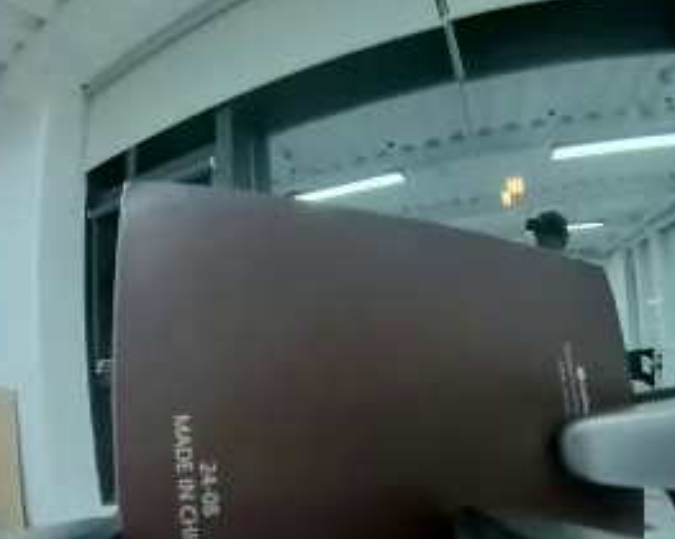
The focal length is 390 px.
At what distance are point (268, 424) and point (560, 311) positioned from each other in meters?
0.138

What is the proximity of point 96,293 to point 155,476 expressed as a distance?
1.919 m

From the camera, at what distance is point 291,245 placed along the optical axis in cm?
11.1

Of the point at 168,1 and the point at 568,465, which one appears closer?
the point at 568,465

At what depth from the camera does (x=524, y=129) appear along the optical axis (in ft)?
10.386

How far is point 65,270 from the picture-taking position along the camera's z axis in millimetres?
1549

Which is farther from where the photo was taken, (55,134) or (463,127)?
(463,127)

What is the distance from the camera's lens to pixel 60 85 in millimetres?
1625

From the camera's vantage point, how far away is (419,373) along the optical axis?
0.118 meters

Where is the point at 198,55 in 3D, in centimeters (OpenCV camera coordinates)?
(-55.7, -91.8, 149.1)

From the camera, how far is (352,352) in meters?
0.110

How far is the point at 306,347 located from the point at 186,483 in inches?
1.84

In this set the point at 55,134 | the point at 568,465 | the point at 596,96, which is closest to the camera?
the point at 568,465

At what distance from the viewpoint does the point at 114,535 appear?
0.067 metres

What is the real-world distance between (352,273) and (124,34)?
1982 mm

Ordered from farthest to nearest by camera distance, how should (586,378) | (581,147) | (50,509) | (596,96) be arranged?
(581,147), (596,96), (50,509), (586,378)

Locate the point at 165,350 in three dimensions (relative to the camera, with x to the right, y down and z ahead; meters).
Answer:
(-0.043, 0.020, 0.088)

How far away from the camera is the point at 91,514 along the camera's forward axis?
138.4 cm

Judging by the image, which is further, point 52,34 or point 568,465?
point 52,34

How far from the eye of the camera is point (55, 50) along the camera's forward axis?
1.580 m

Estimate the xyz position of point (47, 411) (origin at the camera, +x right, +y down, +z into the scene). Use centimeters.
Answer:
(-126.7, 59.6, 134.0)

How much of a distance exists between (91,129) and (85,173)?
0.249 metres

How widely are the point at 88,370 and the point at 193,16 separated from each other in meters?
1.666
